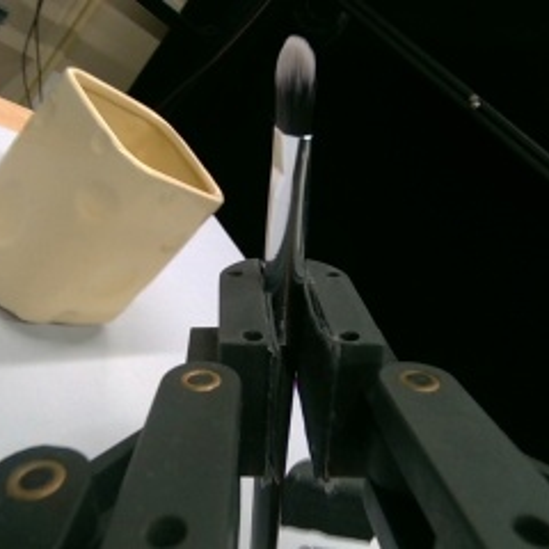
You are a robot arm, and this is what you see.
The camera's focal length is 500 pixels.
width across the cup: 3.9 inches
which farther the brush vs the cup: the cup
